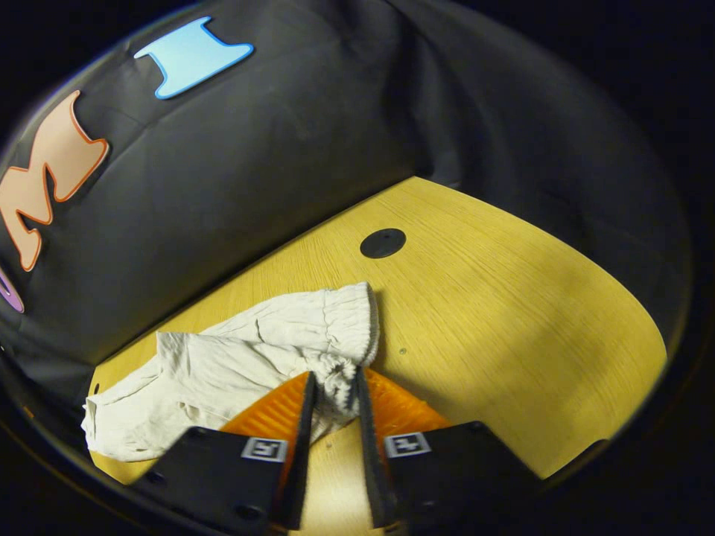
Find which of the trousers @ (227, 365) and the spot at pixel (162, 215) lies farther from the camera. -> the spot at pixel (162, 215)
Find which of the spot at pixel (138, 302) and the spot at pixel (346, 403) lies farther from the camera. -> the spot at pixel (138, 302)
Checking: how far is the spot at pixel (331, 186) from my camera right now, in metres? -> 0.37 m
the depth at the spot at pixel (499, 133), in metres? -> 0.35 m
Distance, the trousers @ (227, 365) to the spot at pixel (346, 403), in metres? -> 0.13 m
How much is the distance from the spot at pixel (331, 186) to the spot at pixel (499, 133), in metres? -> 0.37 m
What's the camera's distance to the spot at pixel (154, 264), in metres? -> 0.30 m
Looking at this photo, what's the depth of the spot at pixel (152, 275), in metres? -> 0.31 m
